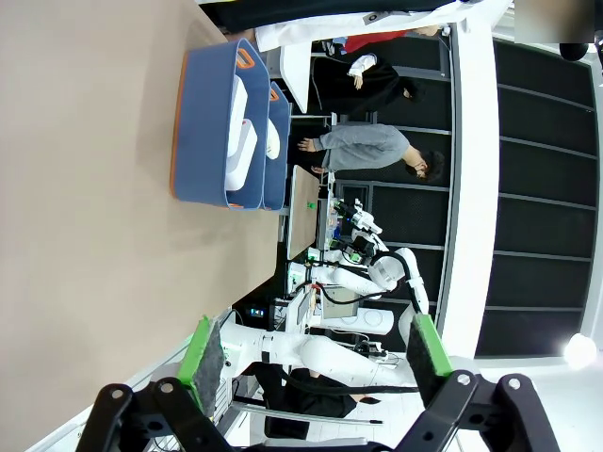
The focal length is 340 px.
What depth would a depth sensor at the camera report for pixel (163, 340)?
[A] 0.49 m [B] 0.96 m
[A]

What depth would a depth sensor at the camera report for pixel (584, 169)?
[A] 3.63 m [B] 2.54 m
[A]

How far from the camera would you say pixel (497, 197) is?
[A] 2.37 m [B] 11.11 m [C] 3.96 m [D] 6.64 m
[C]

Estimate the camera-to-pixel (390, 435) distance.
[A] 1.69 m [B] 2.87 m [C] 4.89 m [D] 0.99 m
[B]

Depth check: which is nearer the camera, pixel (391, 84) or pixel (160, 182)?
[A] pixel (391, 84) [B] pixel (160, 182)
[B]

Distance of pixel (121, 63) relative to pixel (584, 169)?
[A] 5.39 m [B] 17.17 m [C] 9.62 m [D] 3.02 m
[A]

